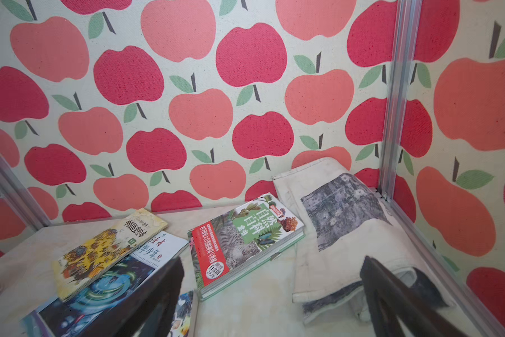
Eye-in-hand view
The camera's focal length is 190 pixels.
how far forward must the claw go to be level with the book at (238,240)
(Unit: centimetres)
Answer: 26.0 cm.
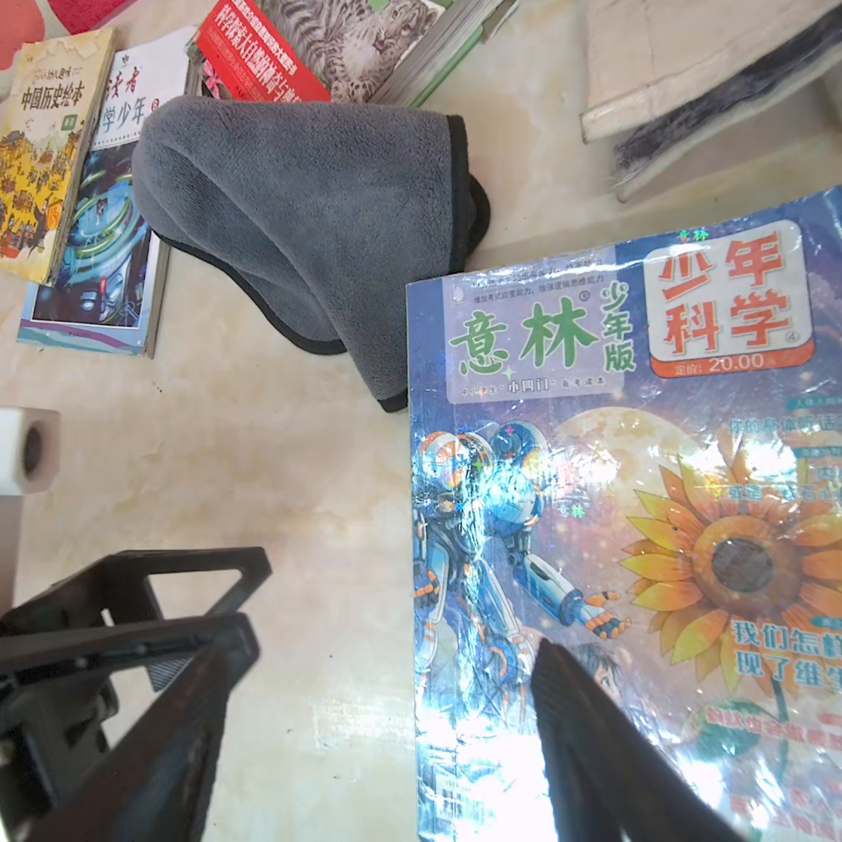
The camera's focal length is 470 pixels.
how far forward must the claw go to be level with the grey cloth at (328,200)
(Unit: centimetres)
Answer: 20.3 cm.
